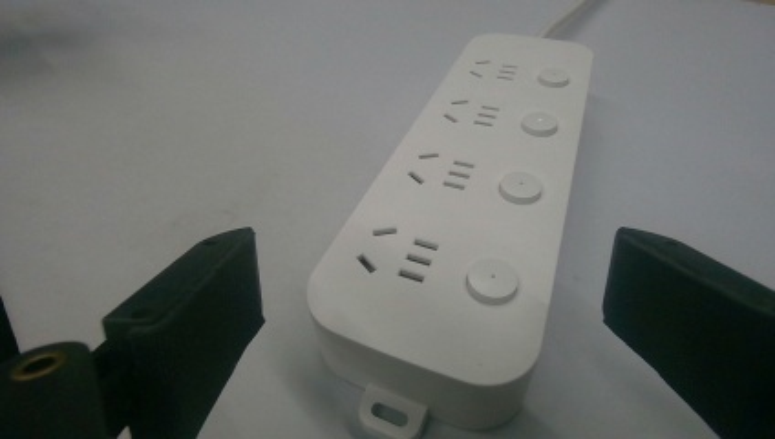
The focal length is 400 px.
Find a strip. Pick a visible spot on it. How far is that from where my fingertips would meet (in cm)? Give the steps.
Where the fingertips would meet: at (418, 242), depth ≈ 11.2 cm
Strip: at (457, 209), depth ≈ 13.3 cm
Ahead = object depth − fingertip depth = 13.3 − 11.2 = 2.1 cm
Right of the fingertips ≈ 1.5 cm
Down from the fingertips ≈ -1.0 cm
Total distance = √(ahead² + right² + down²) = √(2.1² + 1.5² + (-1.0)²) = 2.8 cm
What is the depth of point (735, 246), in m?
0.16
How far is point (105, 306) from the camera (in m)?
0.15
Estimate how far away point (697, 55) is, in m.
0.27
